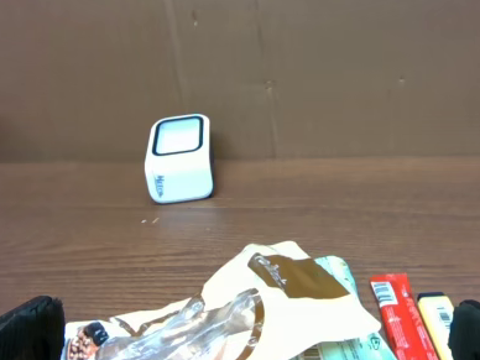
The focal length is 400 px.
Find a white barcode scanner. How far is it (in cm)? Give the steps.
Position in the image: (178, 157)
Opposite edges: (145, 161), (209, 156)
Size in the image = √((209 - 145)² + (161 - 156)²) = 64 px
Actual size ≈ 8.9 cm
Depth = focal length · actual size / size in the image = 400 · 8.9 / 64 = 55.6 cm
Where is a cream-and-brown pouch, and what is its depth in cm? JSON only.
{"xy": [293, 283], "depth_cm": 29.7}
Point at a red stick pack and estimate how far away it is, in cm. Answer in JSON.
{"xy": [401, 321], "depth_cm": 31.2}
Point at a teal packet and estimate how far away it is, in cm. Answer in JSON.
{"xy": [344, 359], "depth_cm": 26.7}
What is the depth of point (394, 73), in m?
0.557
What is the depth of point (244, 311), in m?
0.277
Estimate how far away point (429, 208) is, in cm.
47.0
